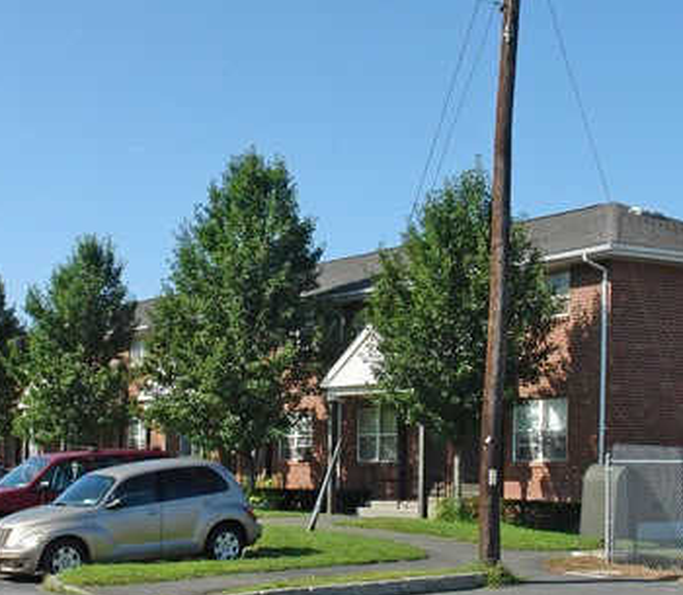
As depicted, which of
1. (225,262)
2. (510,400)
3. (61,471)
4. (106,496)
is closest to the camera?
(106,496)

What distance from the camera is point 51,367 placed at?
39.7 meters

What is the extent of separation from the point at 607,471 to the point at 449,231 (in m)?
7.96

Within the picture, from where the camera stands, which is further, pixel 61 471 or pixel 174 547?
pixel 61 471

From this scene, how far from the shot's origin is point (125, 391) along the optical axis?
40298 millimetres

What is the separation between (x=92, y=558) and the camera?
18345mm

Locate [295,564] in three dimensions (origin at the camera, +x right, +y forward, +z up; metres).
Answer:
(-0.63, 18.64, -3.68)

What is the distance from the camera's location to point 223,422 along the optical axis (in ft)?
106

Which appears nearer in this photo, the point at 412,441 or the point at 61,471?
the point at 61,471

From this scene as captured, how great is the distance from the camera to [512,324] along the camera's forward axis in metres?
27.2

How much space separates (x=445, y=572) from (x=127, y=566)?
166 inches

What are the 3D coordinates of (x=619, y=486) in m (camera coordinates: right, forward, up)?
(4.44, 21.69, -3.02)

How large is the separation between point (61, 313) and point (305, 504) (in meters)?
10.6

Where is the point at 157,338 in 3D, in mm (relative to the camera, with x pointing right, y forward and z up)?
(-4760, 34914, -1058)

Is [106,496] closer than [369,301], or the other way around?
[106,496]

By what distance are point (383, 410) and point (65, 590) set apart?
1636cm

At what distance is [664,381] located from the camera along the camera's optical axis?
92.8ft

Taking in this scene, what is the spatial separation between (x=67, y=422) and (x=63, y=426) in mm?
158

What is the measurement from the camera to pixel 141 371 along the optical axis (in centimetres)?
3606

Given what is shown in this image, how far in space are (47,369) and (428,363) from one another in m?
16.5

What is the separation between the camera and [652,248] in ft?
90.5

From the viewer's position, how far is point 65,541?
1811 centimetres

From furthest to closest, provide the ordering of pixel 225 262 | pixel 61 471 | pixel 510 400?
pixel 225 262 → pixel 510 400 → pixel 61 471
